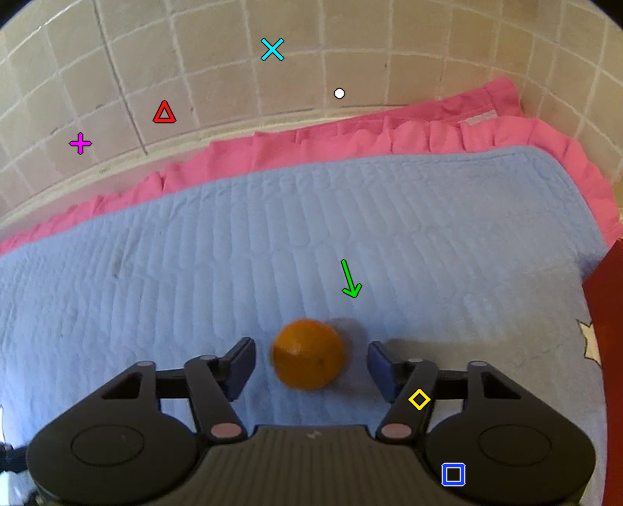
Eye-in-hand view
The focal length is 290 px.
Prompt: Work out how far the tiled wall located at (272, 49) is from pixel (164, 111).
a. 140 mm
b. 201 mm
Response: a.

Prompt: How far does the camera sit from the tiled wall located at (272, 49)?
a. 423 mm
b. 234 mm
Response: b.

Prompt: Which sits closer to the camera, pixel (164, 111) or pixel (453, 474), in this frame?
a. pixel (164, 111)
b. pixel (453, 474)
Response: b.

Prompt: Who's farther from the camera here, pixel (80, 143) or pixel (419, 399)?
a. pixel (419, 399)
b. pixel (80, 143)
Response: b.

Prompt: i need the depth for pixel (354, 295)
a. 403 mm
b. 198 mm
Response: b.

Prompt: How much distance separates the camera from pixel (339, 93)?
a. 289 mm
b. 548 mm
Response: a.

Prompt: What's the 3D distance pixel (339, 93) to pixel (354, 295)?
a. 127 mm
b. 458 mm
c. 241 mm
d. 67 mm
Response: c.

